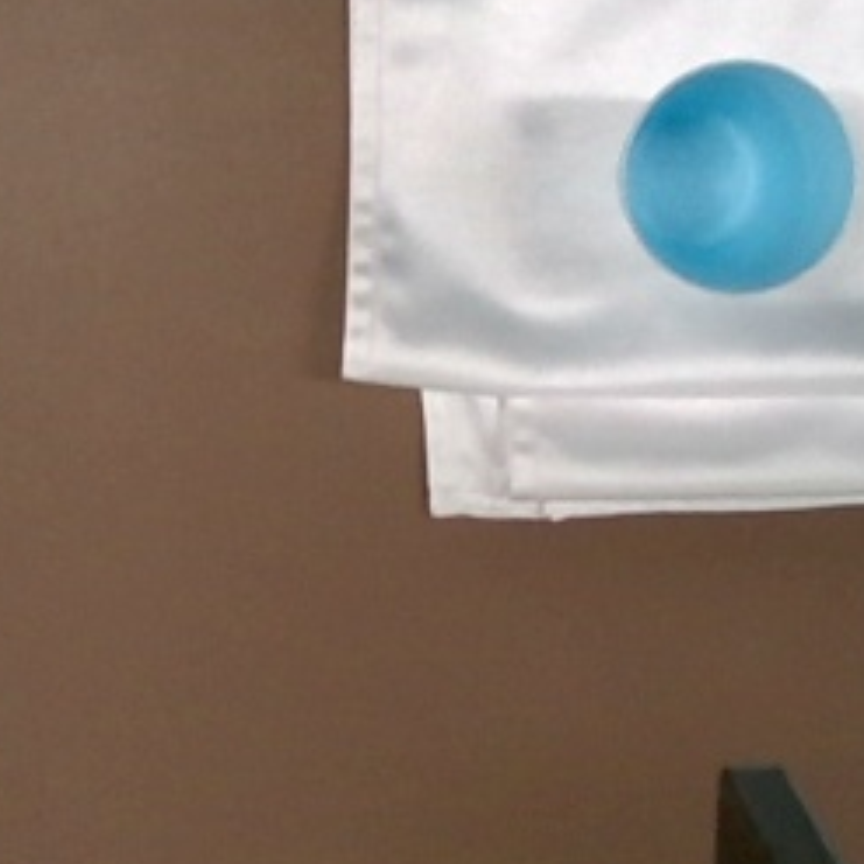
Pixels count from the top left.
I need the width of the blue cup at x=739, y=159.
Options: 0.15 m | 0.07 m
0.07 m
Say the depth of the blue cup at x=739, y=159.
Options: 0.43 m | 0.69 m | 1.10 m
0.43 m
